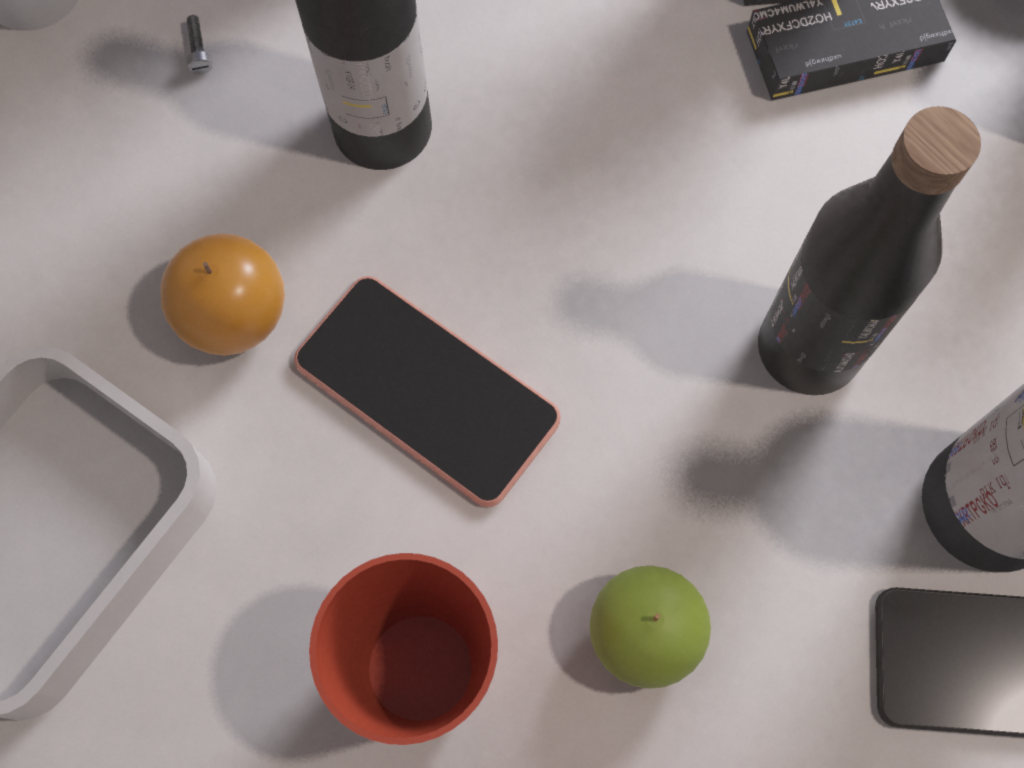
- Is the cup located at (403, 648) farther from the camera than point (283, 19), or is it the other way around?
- point (283, 19)
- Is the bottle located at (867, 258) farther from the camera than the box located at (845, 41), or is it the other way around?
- the box
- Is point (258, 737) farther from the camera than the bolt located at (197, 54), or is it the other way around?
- the bolt located at (197, 54)
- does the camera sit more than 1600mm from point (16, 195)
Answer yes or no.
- no
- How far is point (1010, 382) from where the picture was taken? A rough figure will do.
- 693mm
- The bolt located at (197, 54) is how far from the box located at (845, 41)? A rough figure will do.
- 389mm
